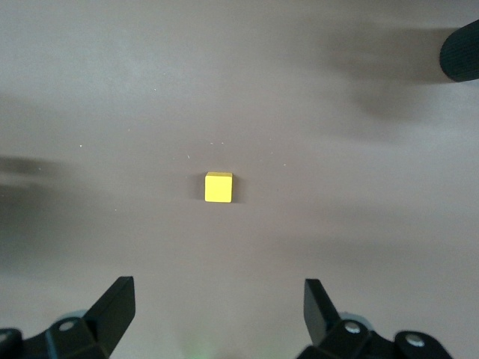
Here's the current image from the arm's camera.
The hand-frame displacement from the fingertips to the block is 29 millimeters to the left, 3 millimeters up and 381 millimeters forward.
